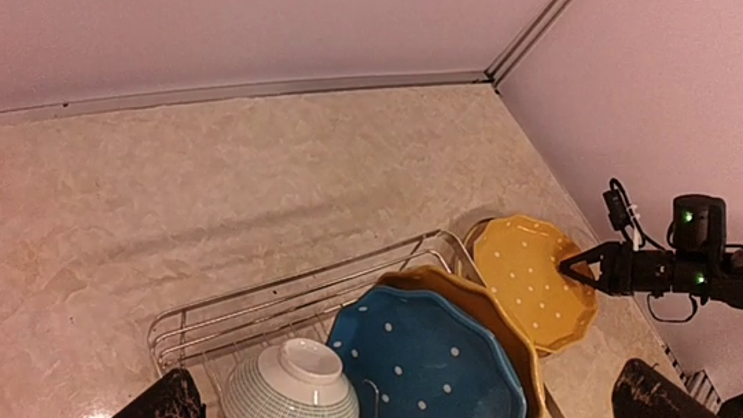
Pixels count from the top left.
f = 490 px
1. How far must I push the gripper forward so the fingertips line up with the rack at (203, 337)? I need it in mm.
223 millimetres
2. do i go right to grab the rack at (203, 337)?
no
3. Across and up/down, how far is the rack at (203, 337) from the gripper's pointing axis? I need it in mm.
left: 178 millimetres / down: 235 millimetres
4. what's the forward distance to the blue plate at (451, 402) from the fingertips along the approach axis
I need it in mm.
154 millimetres
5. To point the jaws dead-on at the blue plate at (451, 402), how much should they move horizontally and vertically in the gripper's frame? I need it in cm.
right: 3.8 centimetres / down: 22.4 centimetres
